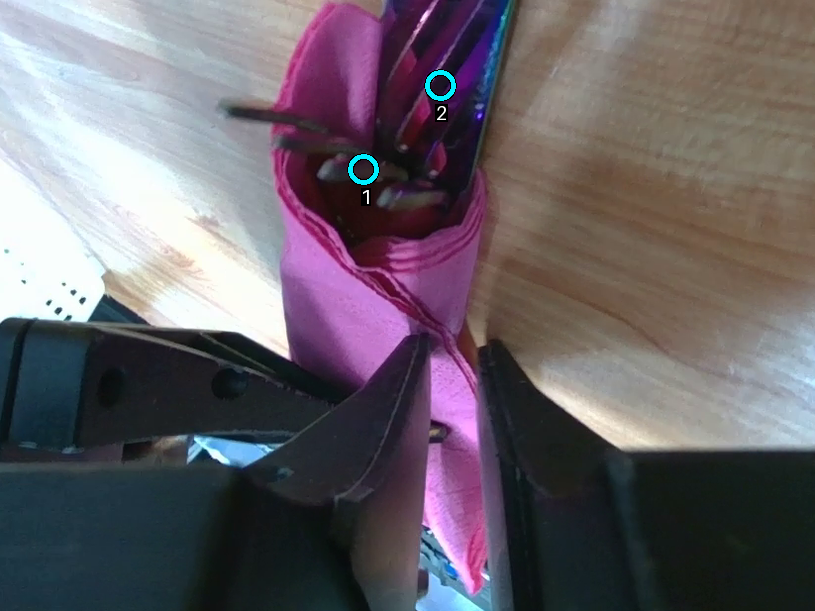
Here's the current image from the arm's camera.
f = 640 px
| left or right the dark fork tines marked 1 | Left. |
